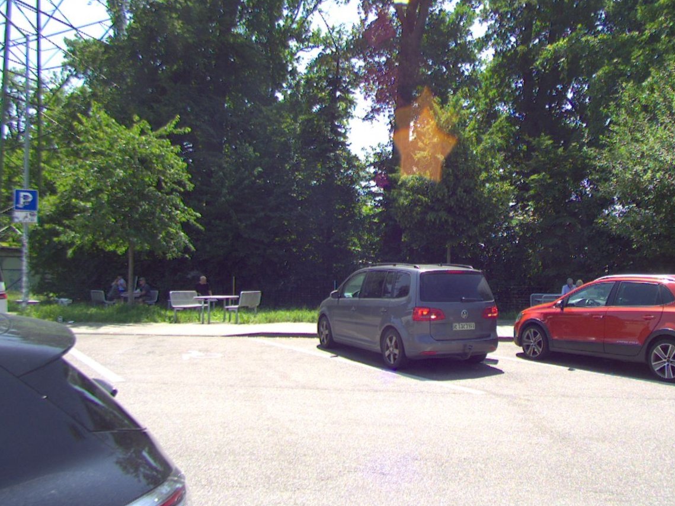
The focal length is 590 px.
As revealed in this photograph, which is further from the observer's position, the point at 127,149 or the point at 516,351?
the point at 127,149

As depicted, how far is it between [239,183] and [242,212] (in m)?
1.34

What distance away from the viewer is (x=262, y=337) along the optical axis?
515 inches

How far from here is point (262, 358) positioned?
32.8 feet

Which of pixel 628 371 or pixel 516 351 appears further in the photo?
pixel 516 351

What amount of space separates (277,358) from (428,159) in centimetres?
1052

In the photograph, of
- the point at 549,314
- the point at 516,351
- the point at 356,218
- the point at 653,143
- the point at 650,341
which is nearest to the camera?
the point at 650,341

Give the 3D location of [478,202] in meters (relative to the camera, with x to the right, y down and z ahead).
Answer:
(4.34, -1.48, 17.85)

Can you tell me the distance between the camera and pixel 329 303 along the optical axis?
447 inches

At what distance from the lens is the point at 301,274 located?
28.1 metres

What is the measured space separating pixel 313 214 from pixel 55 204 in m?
13.7

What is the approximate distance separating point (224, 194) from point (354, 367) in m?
18.2

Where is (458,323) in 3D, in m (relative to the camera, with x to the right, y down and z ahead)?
(1.85, 1.03, 8.80)

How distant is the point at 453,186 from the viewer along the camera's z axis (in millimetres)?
17826

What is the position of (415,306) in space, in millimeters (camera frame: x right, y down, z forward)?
(1165, 770, 8728)

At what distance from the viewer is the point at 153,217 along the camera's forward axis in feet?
60.4

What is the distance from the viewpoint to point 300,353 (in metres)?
10.6

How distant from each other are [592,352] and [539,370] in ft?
3.53

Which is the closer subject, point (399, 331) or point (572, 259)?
point (399, 331)

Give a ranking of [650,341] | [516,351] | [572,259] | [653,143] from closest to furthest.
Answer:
[650,341] → [516,351] → [653,143] → [572,259]

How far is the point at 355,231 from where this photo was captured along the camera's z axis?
2746 centimetres

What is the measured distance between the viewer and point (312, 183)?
95.8 ft

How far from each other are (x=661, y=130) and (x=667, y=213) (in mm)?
2523
